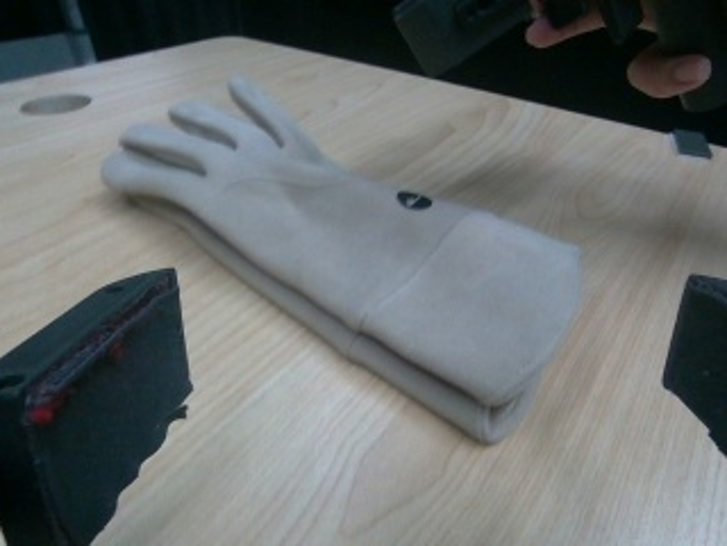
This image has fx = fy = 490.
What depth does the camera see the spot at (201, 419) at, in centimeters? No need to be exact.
16 cm
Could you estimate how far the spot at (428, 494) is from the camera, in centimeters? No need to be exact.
14 cm
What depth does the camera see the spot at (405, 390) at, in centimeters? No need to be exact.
17 cm
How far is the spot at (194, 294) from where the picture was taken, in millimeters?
211 mm
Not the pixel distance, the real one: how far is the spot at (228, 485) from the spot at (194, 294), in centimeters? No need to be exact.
9 cm
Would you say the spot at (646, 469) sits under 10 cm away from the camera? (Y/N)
N
